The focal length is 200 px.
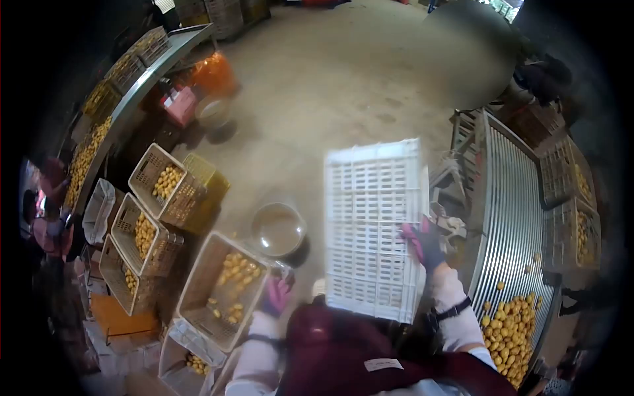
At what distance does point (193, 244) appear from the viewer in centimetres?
136.7

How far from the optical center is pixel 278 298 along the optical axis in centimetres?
55.0

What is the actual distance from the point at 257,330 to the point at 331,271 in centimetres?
28.4

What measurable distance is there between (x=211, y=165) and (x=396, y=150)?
1.26m

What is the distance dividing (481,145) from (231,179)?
170.9cm

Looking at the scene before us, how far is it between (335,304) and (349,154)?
0.46 meters

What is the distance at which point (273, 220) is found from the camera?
1.31m

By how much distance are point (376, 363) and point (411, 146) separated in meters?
0.48

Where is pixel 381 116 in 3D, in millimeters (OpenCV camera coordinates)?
(459, -751, 1618)

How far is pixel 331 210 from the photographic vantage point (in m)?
0.59

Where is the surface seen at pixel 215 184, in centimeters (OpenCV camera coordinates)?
(-79.3, -12.8, 126.9)

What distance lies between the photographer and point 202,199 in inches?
47.09

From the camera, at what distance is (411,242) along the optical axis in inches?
17.91

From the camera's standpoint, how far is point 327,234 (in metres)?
0.61

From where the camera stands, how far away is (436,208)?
0.78m

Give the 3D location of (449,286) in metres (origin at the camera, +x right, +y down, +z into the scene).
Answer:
(0.259, 0.178, 0.351)

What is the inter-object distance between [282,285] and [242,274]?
0.53 meters

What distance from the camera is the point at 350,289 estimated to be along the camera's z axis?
0.55 meters
